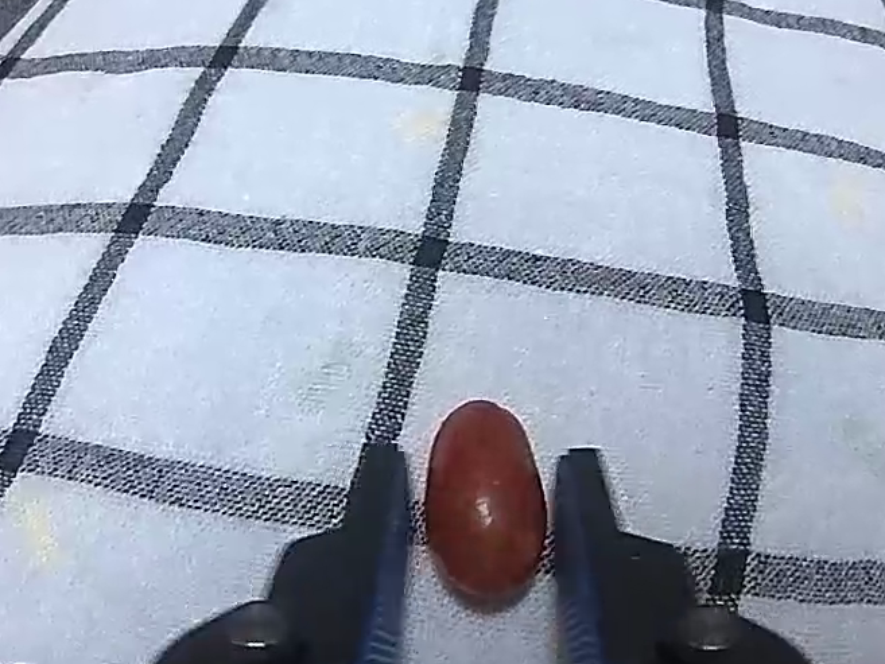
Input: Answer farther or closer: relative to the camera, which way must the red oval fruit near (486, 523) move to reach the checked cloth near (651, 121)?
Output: Farther.
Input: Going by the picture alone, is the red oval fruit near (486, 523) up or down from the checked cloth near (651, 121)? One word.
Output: Down.
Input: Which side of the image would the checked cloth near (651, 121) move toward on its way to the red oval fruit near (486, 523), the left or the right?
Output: Left.
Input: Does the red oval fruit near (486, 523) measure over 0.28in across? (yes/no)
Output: Yes.
